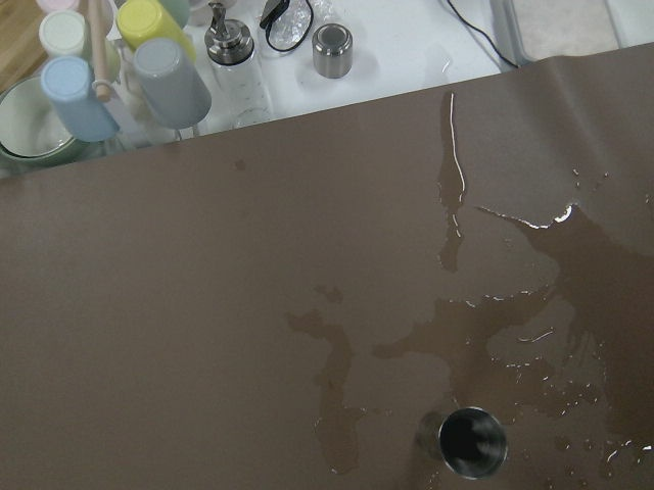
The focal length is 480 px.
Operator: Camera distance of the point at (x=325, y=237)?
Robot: 19.7 in
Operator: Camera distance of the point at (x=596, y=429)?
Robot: 17.1 in
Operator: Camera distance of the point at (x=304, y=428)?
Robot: 17.3 in
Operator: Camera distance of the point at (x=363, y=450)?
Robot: 17.0 in
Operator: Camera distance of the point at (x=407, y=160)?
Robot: 20.7 in
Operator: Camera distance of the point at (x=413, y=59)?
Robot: 27.3 in
